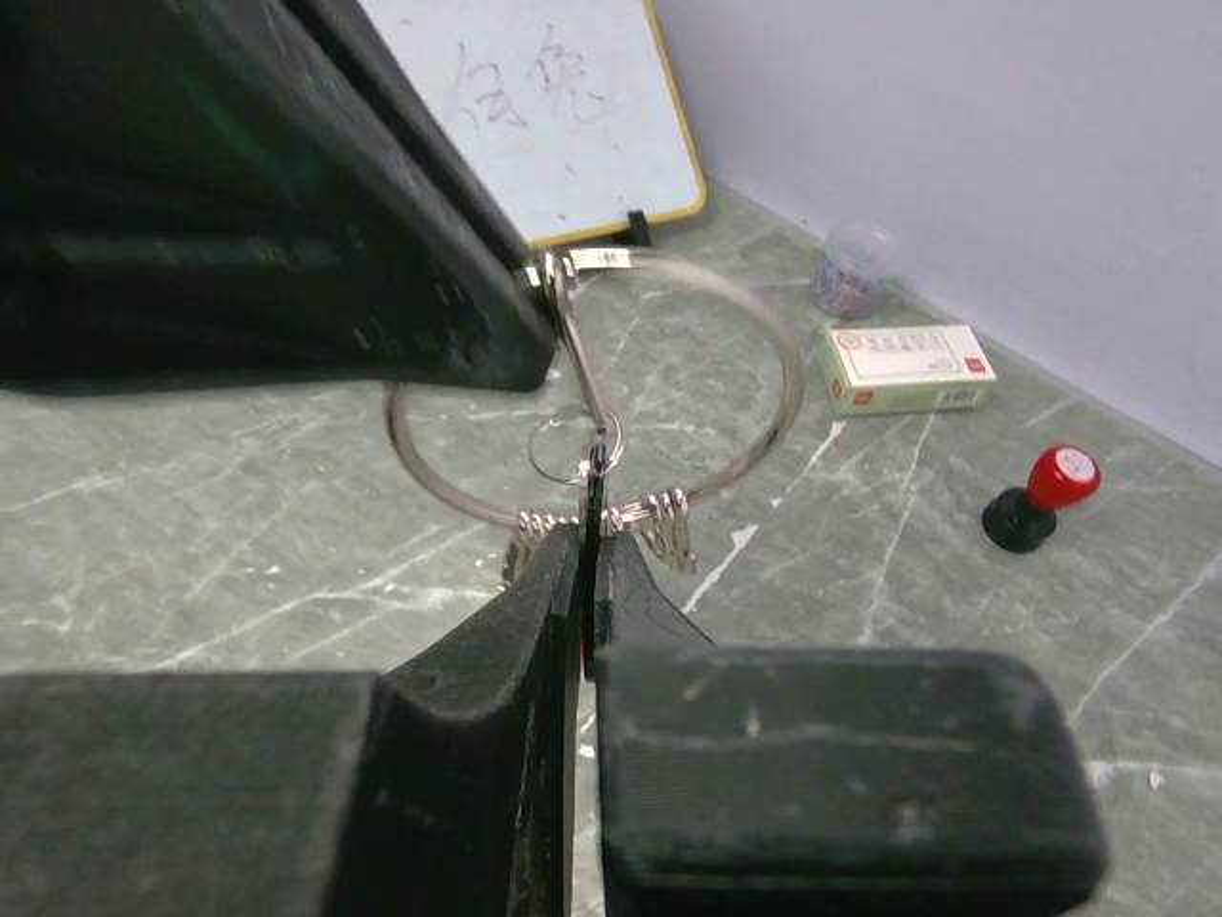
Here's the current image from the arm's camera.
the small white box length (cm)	11.8
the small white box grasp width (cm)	6.2
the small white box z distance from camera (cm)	52.9
